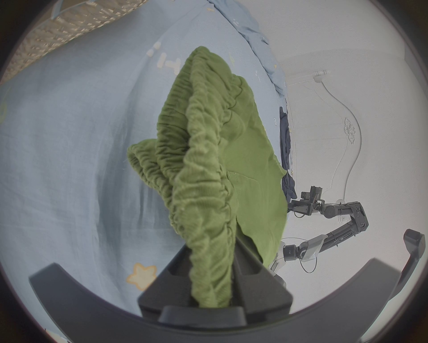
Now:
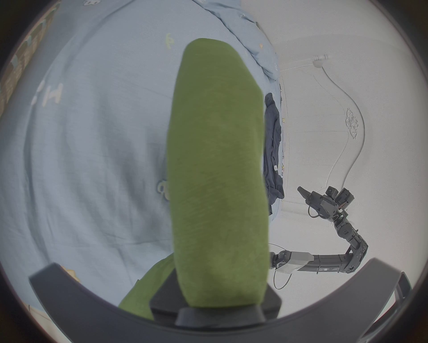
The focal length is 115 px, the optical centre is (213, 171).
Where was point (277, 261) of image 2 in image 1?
[300, 252]
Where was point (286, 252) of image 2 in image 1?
[306, 242]
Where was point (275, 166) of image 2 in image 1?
[288, 170]
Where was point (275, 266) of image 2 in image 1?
[299, 257]
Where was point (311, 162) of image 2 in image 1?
[317, 167]
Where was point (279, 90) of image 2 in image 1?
[285, 104]
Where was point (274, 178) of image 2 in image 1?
[289, 180]
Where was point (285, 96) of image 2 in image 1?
[291, 109]
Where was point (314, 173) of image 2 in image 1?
[319, 176]
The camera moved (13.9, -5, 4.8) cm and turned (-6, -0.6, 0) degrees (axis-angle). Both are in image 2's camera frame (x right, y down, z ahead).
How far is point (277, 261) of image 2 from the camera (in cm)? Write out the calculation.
Same point in image 1: (300, 252)
Lens distortion: too large to triangulate
Estimated depth ≈ 37.7 cm
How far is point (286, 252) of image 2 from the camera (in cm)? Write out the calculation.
Same point in image 1: (306, 242)
Lens distortion: too large to triangulate
Estimated depth ≈ 39.5 cm
